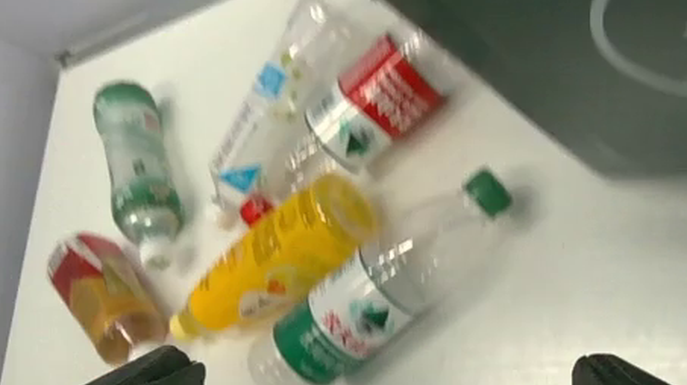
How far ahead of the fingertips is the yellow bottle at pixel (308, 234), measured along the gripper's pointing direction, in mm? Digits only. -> 242
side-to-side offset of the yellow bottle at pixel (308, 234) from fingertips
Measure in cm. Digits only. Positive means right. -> -6
